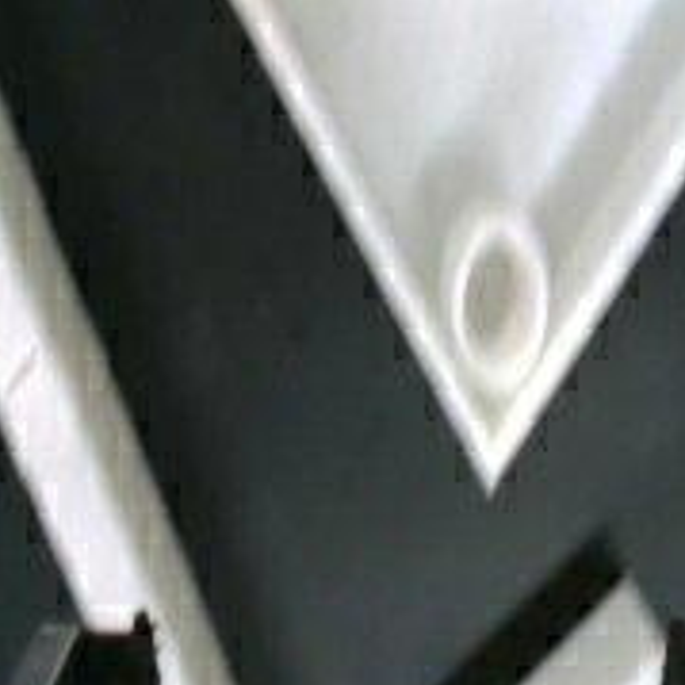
Input: Estimate how far pixel column 545, row 564 lies from pixel column 369, row 70 in the physical scene. Answer in inches. Roughly is fine.
Output: About 5in.
Input: So how far is pixel column 434, row 334 from pixel column 128, row 288 (inches)? Roughly is fine.
Output: Looks like 4in.
Input: Please give distance of pixel column 158, row 44 from pixel column 66, row 200. Answer in inches. Roughly is fine.
Output: I'd say 2in.
Input: What's the depth of pixel column 158, row 44 in this frame (inches)? Roughly is fine.
Output: Roughly 8in.
Input: Depth estimate for pixel column 128, row 288, please. Answer in inches. Roughly is fine.
Output: Pixel column 128, row 288 sits about 9in away.
Input: From the camera, how far is pixel column 66, row 200 (inches)? Roughly is fine.
Output: Close to 9in.
Input: distance camera pixel column 369, row 70
Answer in inches. Roughly is fine.
Output: Somewhere near 8in.
